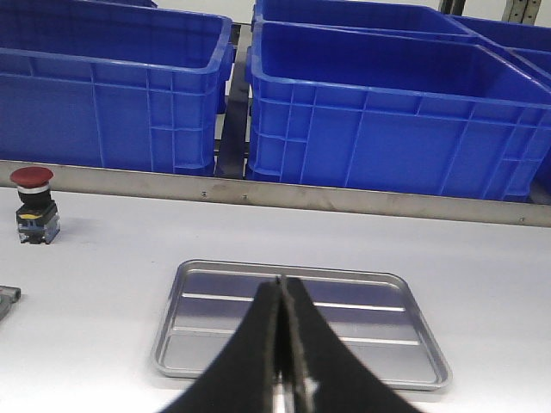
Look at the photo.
Tell me how much farther the gripper must advance to line up with the tray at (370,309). Measure in mm. -> 251 mm
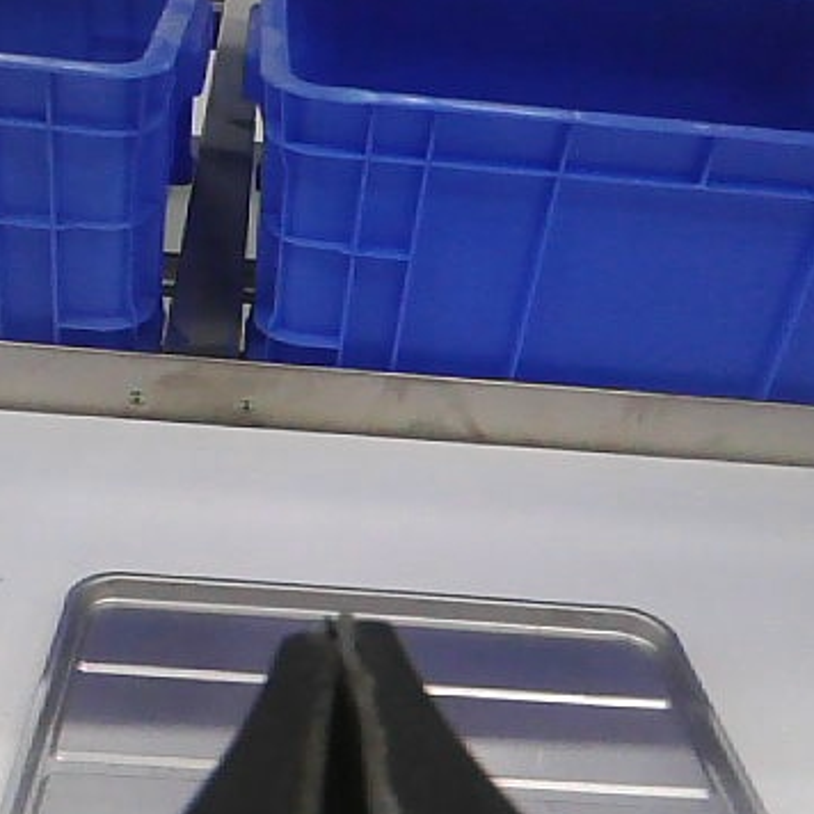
Tell me how much farther the gripper must advance to line up with the tray at (581,707). Measure in mm. -> 248 mm
